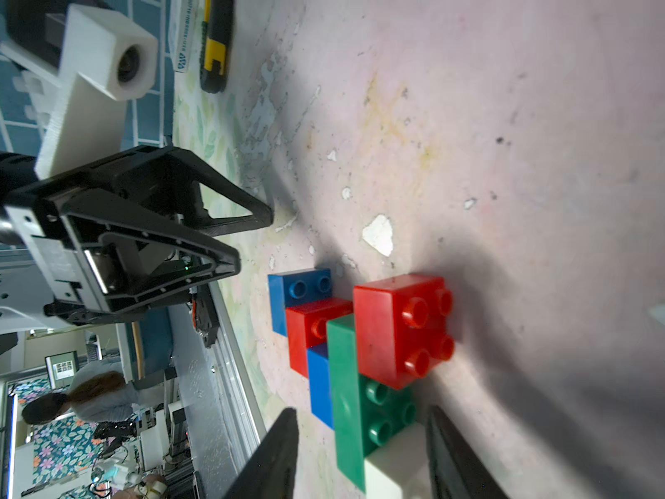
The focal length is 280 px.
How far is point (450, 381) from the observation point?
4.28 inches

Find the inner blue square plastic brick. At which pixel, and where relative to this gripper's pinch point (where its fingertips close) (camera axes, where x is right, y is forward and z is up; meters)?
(320,388), offset (-0.013, 0.034, -0.007)

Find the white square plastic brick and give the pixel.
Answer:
[396, 472]

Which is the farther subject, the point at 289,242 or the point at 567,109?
the point at 289,242

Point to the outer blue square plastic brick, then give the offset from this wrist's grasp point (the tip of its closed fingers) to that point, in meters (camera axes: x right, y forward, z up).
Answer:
[297,287], offset (-0.026, 0.060, 0.033)

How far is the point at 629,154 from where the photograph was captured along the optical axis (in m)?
0.065

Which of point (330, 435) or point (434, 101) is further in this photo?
point (330, 435)

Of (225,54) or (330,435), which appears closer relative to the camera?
(330,435)

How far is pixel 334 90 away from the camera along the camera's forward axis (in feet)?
0.507

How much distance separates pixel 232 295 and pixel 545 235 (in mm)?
306

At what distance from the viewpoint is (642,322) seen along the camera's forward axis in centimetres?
6.4

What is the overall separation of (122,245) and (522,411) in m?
0.194

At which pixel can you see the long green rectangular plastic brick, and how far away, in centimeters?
(344, 380), 11.0 centimeters

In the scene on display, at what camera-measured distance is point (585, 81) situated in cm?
7.0

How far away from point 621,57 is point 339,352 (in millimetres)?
117

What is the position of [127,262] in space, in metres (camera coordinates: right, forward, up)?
(-0.112, 0.162, -0.007)

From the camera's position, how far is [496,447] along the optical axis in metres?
0.095

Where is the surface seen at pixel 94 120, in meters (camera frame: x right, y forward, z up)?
(-0.126, 0.161, 0.064)

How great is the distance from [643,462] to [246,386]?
12.51 inches

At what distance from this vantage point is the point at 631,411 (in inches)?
2.62

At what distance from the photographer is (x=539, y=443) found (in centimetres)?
8.4
